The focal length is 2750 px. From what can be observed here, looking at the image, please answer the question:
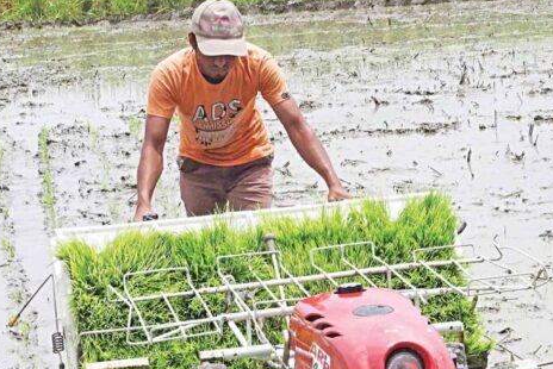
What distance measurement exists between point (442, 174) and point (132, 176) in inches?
85.6

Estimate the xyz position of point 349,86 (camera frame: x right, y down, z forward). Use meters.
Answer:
(0.60, -0.81, 22.56)

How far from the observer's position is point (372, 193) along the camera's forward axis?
53.5 ft

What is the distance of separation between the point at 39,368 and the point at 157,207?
14.6ft

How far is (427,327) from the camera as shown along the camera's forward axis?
7.69 meters

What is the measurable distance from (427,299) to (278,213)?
2.36ft

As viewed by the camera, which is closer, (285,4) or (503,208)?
(503,208)

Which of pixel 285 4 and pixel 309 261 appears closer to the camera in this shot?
pixel 309 261

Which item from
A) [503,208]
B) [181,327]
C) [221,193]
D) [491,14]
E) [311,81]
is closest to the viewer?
[181,327]

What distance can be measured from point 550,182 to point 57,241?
23.2 feet

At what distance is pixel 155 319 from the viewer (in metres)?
9.74

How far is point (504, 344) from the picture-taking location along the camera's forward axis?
11.8 metres

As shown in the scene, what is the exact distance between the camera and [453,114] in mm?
20151

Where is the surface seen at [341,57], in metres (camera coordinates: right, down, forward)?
(0.58, -1.14, 24.71)

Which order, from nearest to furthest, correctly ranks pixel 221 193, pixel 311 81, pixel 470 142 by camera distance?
pixel 221 193 → pixel 470 142 → pixel 311 81

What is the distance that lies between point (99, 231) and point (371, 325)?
2.56m

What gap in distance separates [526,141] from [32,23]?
468 inches

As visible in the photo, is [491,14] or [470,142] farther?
[491,14]

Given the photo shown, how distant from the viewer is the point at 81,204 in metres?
16.7

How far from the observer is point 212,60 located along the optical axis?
10482mm

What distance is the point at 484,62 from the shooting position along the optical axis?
23608 millimetres

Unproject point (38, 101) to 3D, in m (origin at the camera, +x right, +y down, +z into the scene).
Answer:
(-1.97, -0.69, 22.87)

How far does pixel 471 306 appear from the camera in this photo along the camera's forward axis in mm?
10056
